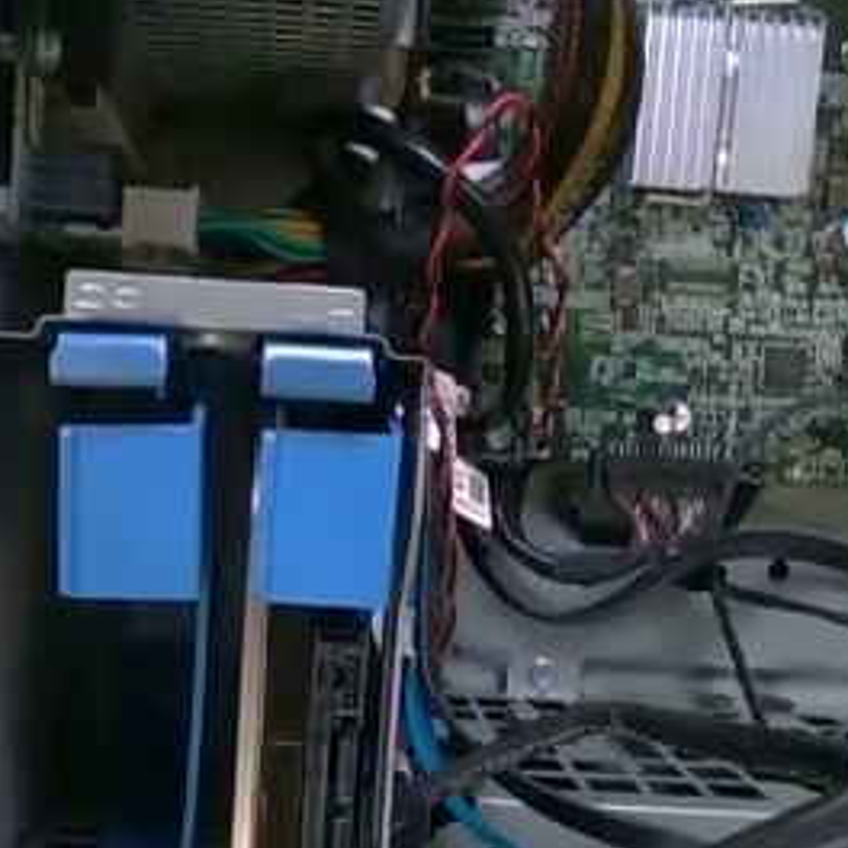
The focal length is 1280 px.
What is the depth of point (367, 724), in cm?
20.0
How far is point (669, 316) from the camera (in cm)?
31.9
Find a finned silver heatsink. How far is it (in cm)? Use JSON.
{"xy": [737, 75], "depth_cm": 30.6}
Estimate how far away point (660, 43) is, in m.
0.305
